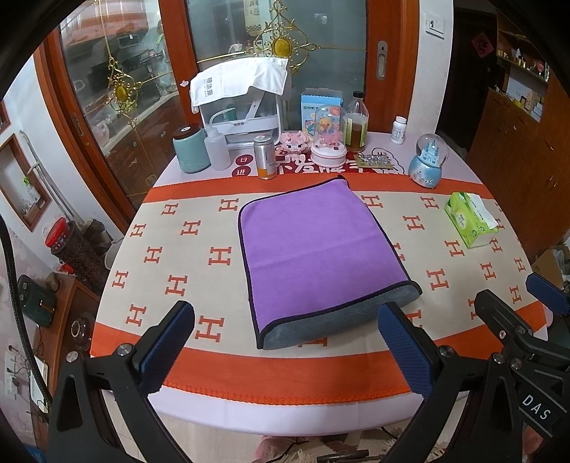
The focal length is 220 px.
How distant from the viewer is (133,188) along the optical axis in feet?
3.415

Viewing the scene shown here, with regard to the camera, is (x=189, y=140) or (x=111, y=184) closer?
(x=189, y=140)

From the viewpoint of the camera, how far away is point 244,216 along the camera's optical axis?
0.479 m

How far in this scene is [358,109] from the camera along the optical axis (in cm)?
52.5

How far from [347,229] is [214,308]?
30.1 centimetres

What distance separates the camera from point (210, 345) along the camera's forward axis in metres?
0.319

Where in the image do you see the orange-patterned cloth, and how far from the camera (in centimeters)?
(171, 249), 44.5 centimeters

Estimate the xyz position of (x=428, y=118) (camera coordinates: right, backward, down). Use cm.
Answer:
(60.0, -65.3, -50.9)

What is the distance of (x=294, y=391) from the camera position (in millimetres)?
269

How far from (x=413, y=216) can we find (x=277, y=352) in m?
0.420

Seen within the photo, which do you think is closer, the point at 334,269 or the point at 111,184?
the point at 334,269

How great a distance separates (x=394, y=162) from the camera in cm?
59.5

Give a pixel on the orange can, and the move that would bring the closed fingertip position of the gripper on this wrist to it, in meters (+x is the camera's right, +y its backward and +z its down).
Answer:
(265,157), offset (-0.044, -0.384, -0.243)

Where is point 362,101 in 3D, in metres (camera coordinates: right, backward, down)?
(0.226, -0.507, -0.401)

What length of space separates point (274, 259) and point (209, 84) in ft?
1.738

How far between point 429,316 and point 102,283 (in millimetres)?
1662

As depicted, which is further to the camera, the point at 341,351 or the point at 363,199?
the point at 363,199

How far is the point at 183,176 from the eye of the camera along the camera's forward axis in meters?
0.621

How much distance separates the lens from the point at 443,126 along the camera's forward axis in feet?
7.572
